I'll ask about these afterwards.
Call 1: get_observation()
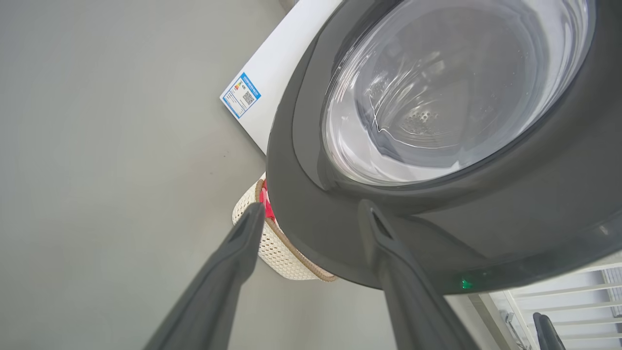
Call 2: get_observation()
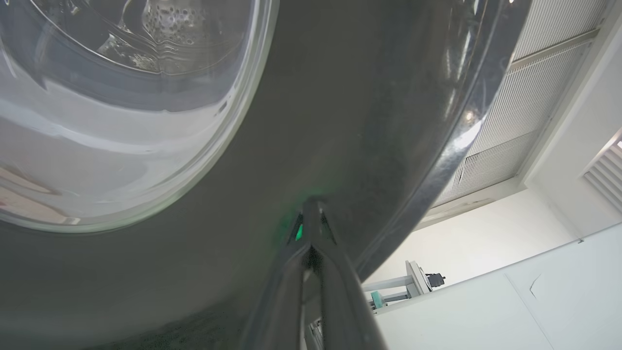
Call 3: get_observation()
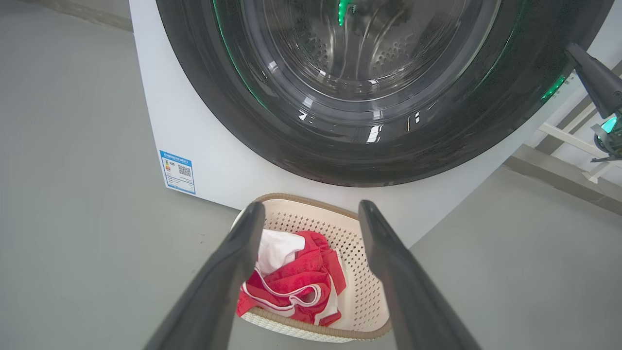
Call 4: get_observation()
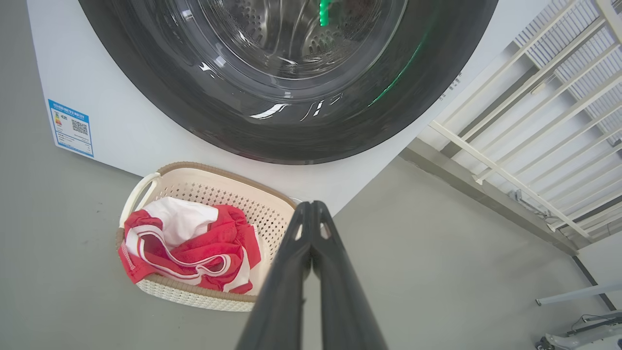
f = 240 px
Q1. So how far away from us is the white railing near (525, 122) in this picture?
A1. 143.8 cm.

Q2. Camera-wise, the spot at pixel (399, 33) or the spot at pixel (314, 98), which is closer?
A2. The spot at pixel (399, 33).

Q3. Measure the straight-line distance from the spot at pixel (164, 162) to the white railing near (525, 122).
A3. 192.2 cm.

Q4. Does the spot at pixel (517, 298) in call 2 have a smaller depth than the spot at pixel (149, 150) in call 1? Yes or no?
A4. No.

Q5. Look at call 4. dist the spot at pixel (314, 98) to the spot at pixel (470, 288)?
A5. 97.8 cm.

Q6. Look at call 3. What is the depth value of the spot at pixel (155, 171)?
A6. 61.5 cm.

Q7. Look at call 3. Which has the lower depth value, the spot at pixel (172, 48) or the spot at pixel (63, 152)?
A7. The spot at pixel (172, 48).

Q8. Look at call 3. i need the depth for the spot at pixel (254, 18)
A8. 32.3 cm.

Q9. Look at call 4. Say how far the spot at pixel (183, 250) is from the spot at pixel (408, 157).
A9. 132.8 cm.

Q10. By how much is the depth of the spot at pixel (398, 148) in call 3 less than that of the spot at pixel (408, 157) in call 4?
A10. 106.9 cm.

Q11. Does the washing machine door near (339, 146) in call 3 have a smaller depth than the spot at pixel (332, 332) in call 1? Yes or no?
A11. Yes.

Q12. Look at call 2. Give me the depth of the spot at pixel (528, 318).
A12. 100.4 cm.

